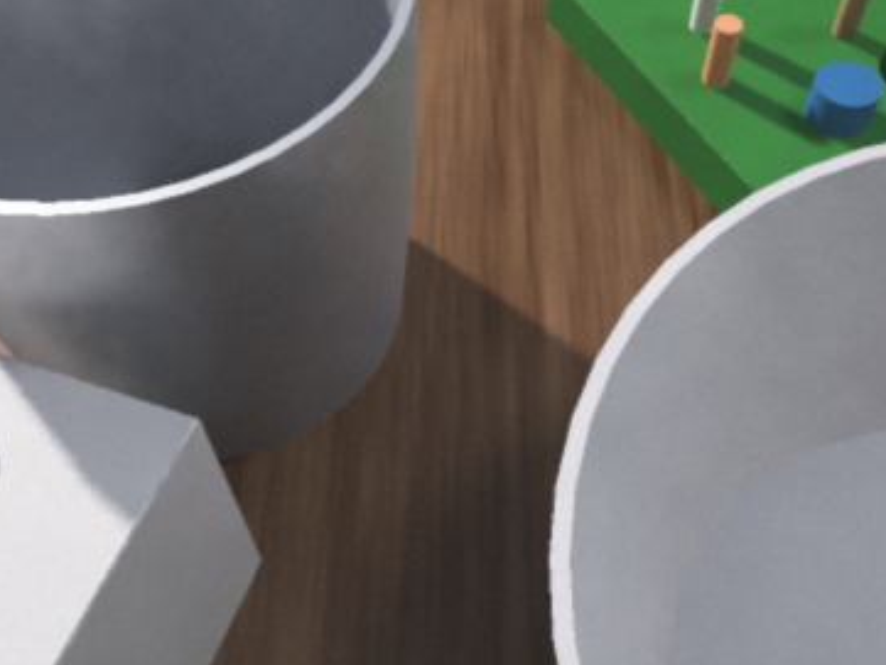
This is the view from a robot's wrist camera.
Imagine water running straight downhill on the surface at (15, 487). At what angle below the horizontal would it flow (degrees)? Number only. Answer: 0
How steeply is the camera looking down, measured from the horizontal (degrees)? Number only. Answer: 55
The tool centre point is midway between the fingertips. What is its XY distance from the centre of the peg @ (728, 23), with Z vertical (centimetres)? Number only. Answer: 19.8
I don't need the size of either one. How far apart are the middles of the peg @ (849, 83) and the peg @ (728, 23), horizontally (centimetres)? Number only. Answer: 3.3
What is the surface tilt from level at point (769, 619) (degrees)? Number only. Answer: 0
